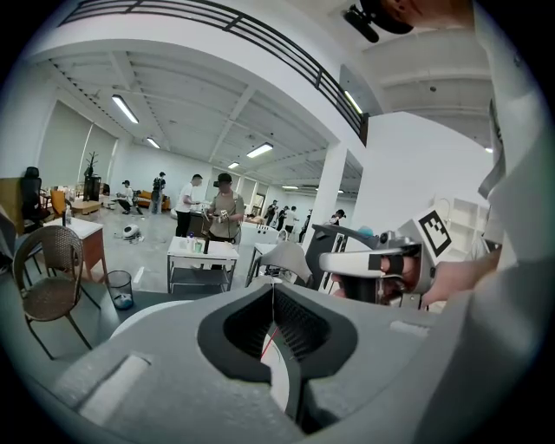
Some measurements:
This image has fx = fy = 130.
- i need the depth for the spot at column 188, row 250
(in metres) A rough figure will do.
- About 1.08 metres
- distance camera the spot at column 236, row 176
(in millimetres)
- About 5184 millimetres
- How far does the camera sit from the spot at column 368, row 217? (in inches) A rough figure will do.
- About 81 inches
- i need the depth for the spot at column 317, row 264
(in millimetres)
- About 1242 millimetres
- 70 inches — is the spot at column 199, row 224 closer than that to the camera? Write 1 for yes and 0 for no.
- 0
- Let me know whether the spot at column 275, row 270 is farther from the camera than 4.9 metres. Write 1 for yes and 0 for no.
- 0
